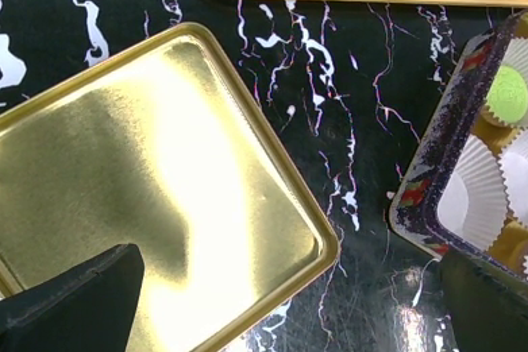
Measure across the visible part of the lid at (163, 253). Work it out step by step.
Actual size: about 17.9 cm
Endpoints: (53, 88), (225, 346)
Size in the image = sqrt((225 - 53)^2 + (346 - 88)^2) = 310 px
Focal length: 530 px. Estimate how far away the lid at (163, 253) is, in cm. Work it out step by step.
Distance = focal length * actual size / size in the image = 530 * 17.9 / 310 = 30.6 cm
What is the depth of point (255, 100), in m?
0.341
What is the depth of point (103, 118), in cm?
30.5
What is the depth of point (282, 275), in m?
0.334
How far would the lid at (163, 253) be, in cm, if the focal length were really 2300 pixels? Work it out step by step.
Distance = focal length * actual size / size in the image = 2300 * 17.9 / 310 = 132.8 cm
